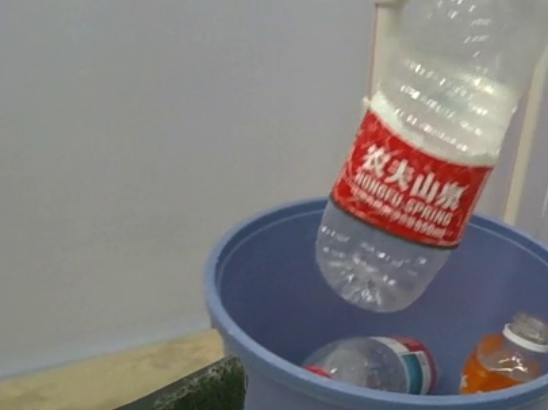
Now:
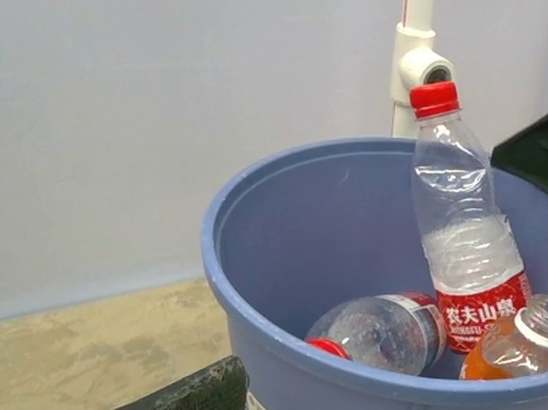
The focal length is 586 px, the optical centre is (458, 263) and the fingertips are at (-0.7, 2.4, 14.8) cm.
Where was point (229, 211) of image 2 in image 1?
[228, 256]
